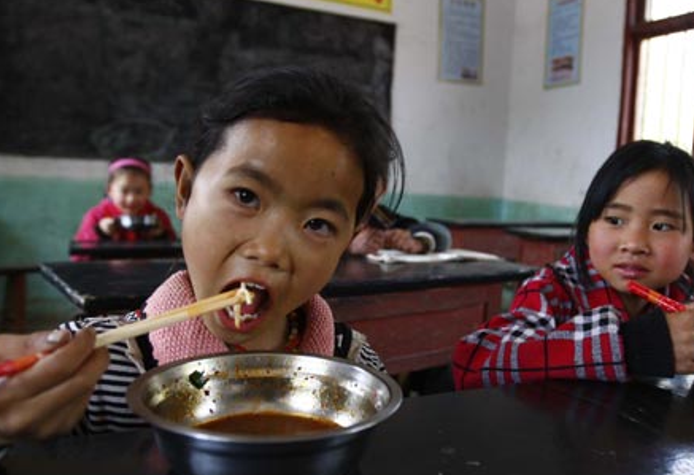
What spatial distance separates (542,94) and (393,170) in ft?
18.5

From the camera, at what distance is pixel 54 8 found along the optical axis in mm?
4391

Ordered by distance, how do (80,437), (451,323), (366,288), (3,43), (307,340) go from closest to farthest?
(80,437)
(307,340)
(366,288)
(451,323)
(3,43)

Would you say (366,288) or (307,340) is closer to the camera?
(307,340)

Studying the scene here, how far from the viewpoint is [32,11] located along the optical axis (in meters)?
4.32

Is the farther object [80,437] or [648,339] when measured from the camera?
[648,339]

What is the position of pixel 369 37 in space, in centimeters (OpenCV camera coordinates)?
(21, -187, 562)

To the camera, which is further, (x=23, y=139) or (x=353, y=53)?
(x=353, y=53)

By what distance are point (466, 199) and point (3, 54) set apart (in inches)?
172

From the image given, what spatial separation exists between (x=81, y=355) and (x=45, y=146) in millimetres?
4487

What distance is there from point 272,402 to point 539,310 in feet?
2.74

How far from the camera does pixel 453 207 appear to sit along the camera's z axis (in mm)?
6387

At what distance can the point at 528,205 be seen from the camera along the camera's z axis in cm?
638

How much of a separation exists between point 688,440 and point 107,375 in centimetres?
81

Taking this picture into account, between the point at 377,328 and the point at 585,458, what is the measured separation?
1.55 metres

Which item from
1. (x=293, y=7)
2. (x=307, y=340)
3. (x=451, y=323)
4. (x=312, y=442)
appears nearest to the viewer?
(x=312, y=442)

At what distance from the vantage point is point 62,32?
444cm

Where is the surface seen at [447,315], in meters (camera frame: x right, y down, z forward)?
(0.41, 0.31, 2.48)

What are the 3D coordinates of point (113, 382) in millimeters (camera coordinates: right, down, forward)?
(-339, 210, 902)

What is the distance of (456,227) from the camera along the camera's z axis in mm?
5054

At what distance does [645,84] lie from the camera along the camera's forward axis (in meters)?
5.30

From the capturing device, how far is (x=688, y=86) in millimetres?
4956

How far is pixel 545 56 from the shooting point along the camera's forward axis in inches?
242
